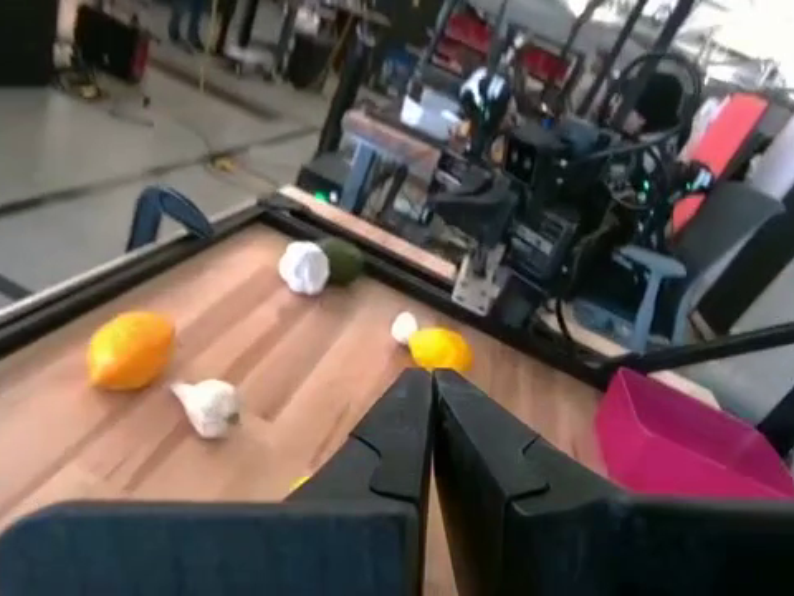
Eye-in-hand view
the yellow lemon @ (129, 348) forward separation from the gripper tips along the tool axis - 247 mm
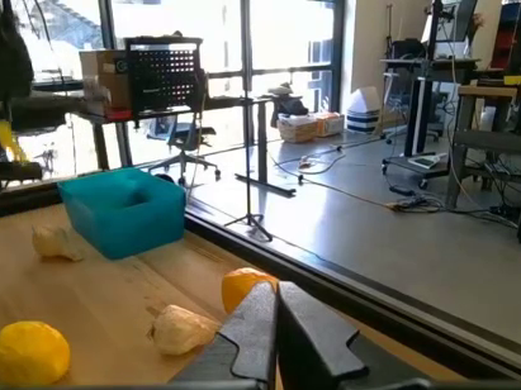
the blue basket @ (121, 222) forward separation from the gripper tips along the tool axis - 361 mm
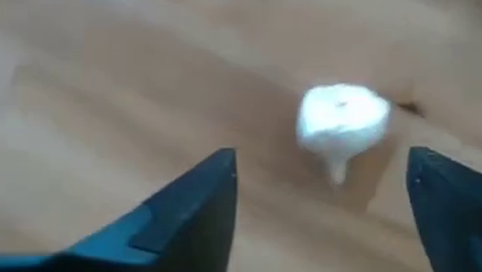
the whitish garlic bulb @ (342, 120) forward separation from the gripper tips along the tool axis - 52 mm
